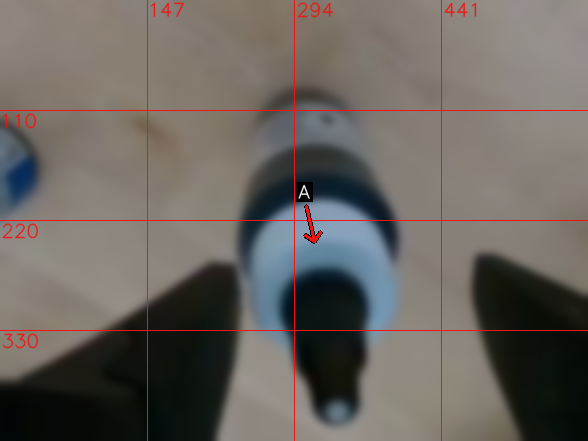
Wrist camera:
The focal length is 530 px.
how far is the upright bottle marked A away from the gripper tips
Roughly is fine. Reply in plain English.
It's 2 cm.
